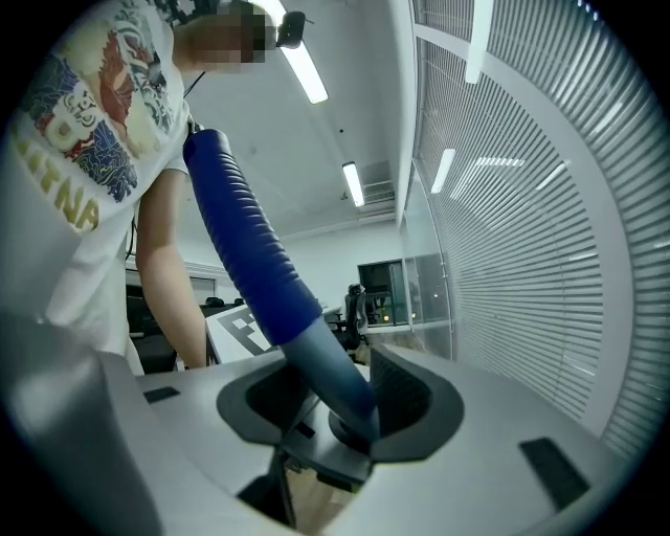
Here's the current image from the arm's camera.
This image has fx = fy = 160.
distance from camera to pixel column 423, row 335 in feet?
7.8 feet.
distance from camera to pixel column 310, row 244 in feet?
15.0 feet.
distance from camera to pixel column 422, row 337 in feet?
8.2 feet.
